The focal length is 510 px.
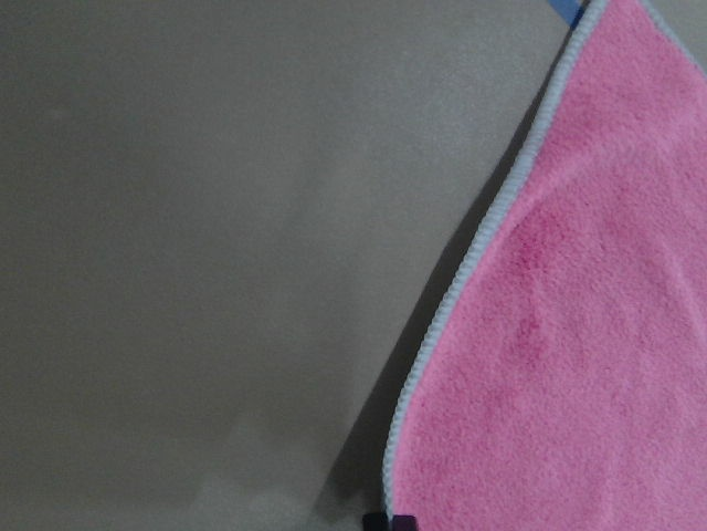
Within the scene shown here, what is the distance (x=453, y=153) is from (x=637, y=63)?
100 millimetres

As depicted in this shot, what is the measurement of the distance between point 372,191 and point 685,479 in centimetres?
20.5

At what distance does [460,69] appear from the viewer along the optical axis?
0.181 metres

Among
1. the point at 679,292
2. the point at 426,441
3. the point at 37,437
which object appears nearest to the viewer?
the point at 37,437

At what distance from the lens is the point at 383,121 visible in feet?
0.559

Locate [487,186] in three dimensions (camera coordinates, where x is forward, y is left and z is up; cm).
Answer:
(19.0, -5.0, 3.0)

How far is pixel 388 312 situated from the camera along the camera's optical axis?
175 millimetres

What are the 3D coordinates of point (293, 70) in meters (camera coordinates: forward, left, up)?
(0.157, 0.018, 0.061)

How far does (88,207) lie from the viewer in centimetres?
13.7

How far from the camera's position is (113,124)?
0.455 feet

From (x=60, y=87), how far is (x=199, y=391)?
0.298 ft

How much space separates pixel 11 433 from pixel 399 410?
11.1cm

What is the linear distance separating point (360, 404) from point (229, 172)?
3.40 inches

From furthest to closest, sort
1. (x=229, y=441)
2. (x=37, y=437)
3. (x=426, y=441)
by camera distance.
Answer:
(x=426, y=441)
(x=229, y=441)
(x=37, y=437)

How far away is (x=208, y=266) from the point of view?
151 mm

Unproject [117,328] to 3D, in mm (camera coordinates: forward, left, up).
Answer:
(142, 65, -17)

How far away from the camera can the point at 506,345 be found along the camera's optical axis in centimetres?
18.9

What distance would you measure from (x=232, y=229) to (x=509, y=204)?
0.322ft

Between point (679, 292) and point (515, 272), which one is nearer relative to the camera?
point (515, 272)

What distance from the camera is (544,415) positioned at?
19.7 centimetres

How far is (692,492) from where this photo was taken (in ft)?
0.788

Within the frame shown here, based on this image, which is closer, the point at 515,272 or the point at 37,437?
the point at 37,437
